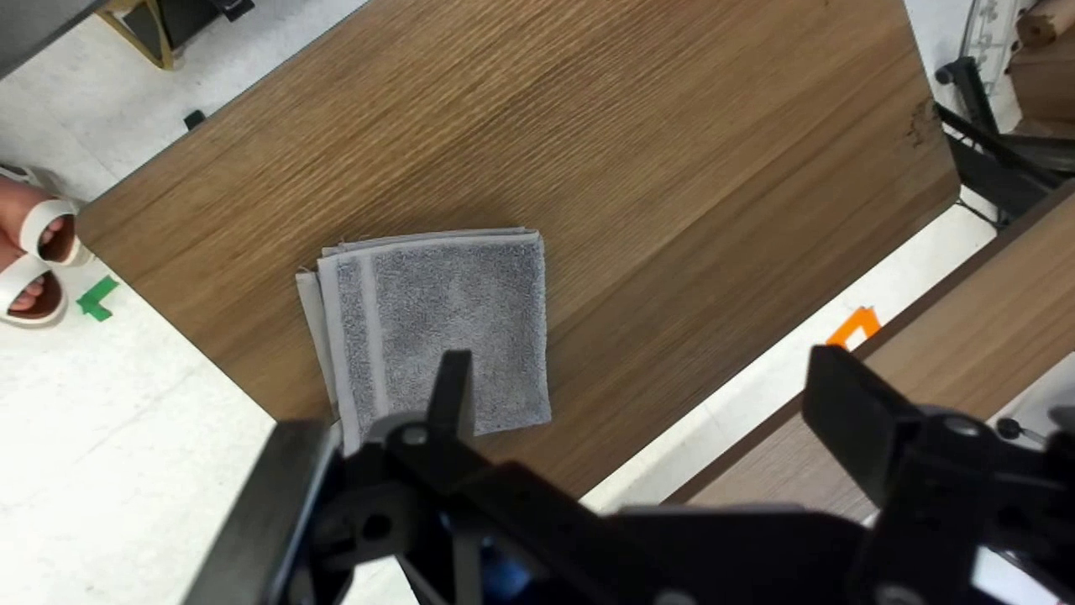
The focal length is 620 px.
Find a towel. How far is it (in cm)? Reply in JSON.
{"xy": [453, 310], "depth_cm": 46.1}
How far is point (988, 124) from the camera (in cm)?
133.8
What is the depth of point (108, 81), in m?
0.932
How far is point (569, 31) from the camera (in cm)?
44.2
